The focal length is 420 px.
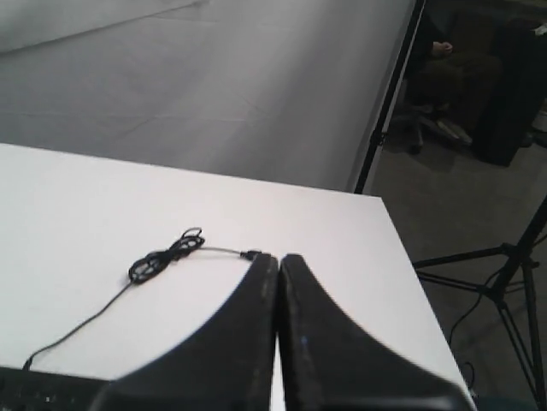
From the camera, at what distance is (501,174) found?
2346 mm

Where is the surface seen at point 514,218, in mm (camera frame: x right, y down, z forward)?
(1100, 138, 1941)

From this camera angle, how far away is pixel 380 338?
0.437 metres

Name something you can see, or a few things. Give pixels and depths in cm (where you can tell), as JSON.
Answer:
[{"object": "black pole", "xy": [389, 93], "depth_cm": 101.2}, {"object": "coiled cable", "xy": [163, 256]}]

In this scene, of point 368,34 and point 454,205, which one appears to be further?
point 454,205

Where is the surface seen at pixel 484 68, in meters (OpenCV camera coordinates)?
(1.115, -0.630, 2.245)

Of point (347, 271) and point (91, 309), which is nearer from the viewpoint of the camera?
point (91, 309)

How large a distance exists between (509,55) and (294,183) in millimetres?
1809

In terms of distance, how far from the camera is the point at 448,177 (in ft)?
7.154

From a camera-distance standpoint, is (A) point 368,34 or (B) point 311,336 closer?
(B) point 311,336

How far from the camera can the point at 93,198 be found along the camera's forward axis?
21.44 inches

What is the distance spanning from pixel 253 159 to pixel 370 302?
0.633 meters

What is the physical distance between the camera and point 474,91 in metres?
2.347

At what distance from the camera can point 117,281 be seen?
0.435 metres

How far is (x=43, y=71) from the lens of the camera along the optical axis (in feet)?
2.974

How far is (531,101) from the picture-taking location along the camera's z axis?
225.6 cm

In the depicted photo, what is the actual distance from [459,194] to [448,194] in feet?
0.213

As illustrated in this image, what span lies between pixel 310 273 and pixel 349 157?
3.342 feet
